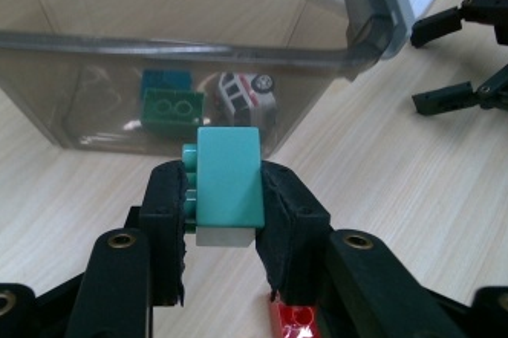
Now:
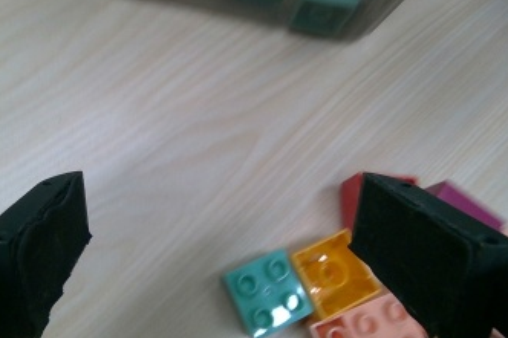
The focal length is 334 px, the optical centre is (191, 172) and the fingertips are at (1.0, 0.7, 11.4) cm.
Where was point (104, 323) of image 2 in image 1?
out of view
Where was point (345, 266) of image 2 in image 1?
out of view
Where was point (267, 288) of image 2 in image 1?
out of view
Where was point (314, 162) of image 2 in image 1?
[244, 277]
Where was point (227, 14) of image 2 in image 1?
[157, 153]
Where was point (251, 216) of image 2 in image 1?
out of view
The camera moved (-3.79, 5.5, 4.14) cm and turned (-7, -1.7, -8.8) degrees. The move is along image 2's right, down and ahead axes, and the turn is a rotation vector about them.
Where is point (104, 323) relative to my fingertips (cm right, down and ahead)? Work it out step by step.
Match in image 1: out of view, so can't triangulate
Depth by eye ≈ 16.2 cm
Right of the camera = (x - centre x) * depth / focal length = (104 - 191) * 16.2 / 334 = -4.2 cm
Down from the camera = (y - centre y) * depth / focal length = (323 - 172) * 16.2 / 334 = 7.3 cm
Offset = (right, down, depth) - fingertips = (-4.2, 7.3, 16.2) - (1.0, 0.7, 11.4) = (-5.2, 6.6, 4.8) cm
Between the fingers? no
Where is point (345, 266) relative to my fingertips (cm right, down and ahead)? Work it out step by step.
Match in image 1: out of view, so can't triangulate
Depth by eye ≈ 15.6 cm
Right of the camera = (x - centre x) * depth / focal length = (345 - 191) * 15.6 / 334 = 7.2 cm
Down from the camera = (y - centre y) * depth / focal length = (266 - 172) * 15.6 / 334 = 4.4 cm
Offset = (right, down, depth) - fingertips = (7.2, 4.4, 15.6) - (1.0, 0.7, 11.4) = (6.2, 3.7, 4.2) cm
Between the fingers? no
